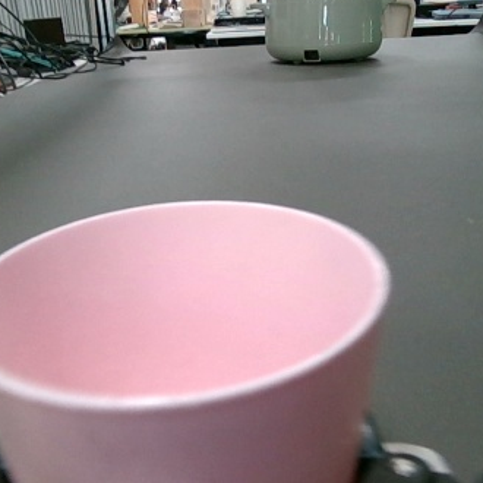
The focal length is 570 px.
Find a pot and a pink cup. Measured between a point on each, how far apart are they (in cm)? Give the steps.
Pot: pixel (325, 19), depth ≈ 110.1 cm
Pink cup: pixel (166, 359), depth ≈ 12.8 cm
Gap in the image plane ≈ 45.9 cm
Depth gap = 110.1 − 12.8 = 97.3 cm
Distance = √(gap in the image plane² + depth gap²) = √(45.9² + 97.3²) = 107.6 cm
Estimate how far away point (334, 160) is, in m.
0.47
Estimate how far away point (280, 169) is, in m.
0.45
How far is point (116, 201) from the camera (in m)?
0.40
